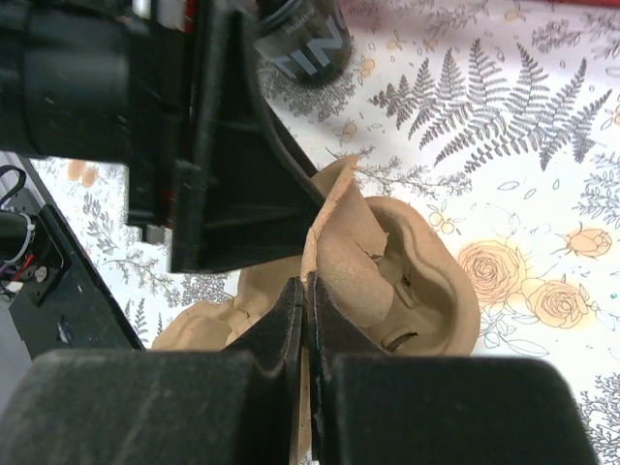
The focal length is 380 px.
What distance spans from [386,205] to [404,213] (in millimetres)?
11

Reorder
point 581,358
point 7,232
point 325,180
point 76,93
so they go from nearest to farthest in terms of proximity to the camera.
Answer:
point 76,93, point 325,180, point 581,358, point 7,232

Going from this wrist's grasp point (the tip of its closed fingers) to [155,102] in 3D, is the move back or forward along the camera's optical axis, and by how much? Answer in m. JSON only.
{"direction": "back", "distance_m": 0.029}

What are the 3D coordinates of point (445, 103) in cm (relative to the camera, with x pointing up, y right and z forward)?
(9.8, 9.9, 27.8)

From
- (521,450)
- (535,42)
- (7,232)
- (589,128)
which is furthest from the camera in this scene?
(7,232)

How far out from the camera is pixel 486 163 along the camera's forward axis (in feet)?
0.832

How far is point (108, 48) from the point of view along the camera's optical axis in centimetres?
12.3

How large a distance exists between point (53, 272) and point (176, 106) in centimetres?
42.5

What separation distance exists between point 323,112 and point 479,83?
0.124m

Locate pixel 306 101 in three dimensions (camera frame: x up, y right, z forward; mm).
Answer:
(122, -3, 341)

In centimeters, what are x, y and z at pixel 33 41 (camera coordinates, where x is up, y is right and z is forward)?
(6.2, -8.8, 11.9)

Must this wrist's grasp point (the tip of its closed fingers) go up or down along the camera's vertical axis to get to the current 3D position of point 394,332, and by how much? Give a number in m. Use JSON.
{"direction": "down", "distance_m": 0.034}

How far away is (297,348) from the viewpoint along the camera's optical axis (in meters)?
0.082

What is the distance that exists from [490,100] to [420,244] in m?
0.139

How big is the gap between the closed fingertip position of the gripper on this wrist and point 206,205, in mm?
49

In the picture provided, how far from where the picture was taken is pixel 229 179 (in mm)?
142

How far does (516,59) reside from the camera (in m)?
0.262

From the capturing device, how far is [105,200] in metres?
0.447

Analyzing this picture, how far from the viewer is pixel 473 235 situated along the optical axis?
24.6cm

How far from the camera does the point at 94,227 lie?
44.3cm

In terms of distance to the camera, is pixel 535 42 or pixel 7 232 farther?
pixel 7 232

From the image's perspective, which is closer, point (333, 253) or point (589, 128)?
point (333, 253)

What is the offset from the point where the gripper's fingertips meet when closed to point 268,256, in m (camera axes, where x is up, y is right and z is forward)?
(0.011, -0.017, 0.018)

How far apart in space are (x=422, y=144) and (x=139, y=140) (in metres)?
0.210

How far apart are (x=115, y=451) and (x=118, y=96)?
0.409 ft

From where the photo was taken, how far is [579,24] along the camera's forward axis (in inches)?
9.78

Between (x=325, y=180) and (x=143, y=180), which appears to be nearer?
(x=143, y=180)
